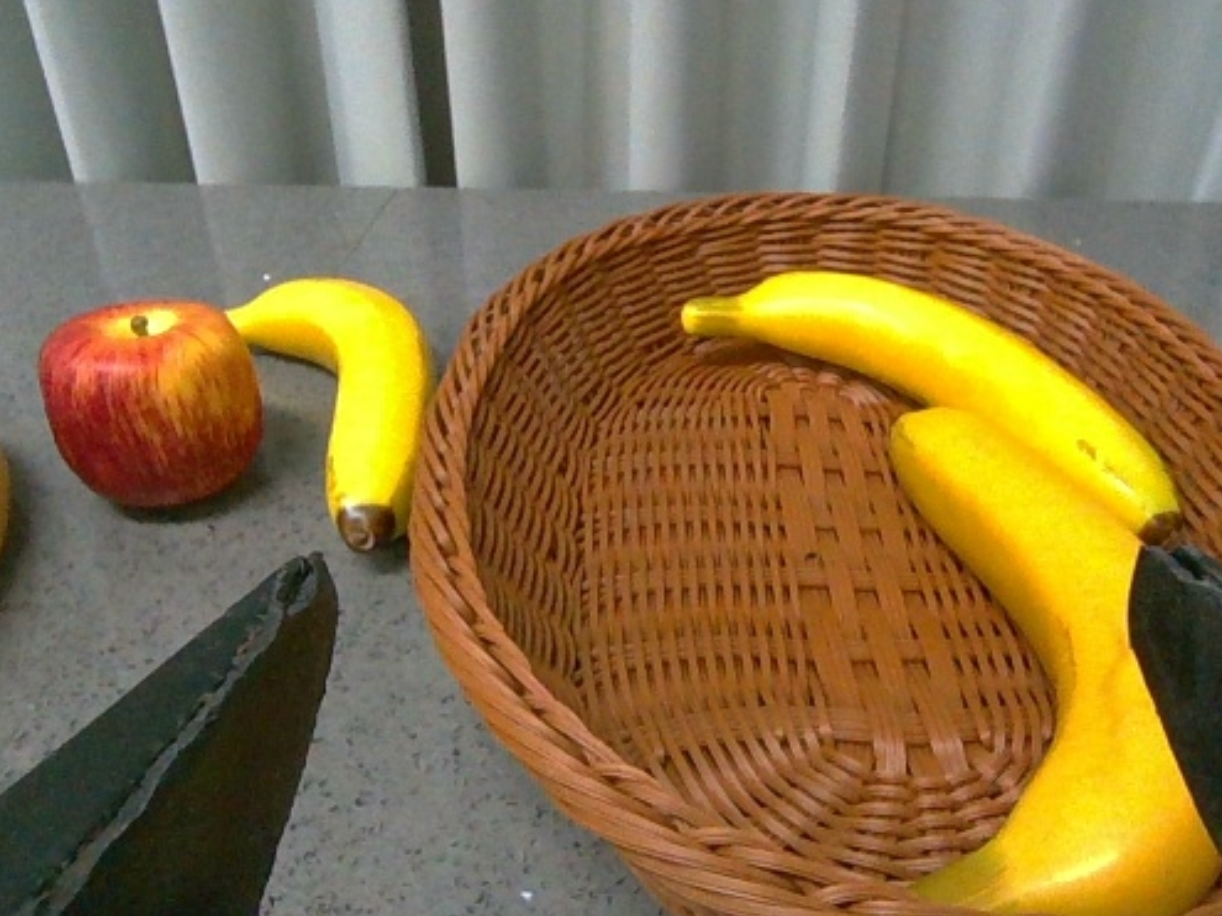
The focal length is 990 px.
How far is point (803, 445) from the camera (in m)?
0.370
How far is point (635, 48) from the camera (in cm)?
61.2
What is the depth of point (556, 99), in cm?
65.7
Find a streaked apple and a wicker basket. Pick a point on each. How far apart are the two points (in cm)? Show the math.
Streaked apple: at (146, 381), depth ≈ 32.6 cm
Wicker basket: at (689, 601), depth ≈ 30.1 cm
Offset in the image plane ≈ 19.1 cm
Depth offset = 32.6 − 30.1 = 2.5 cm
Total distance = √(offset in the image plane² + depth offset²) = √(19.1² + 2.5²) = 19.3 cm
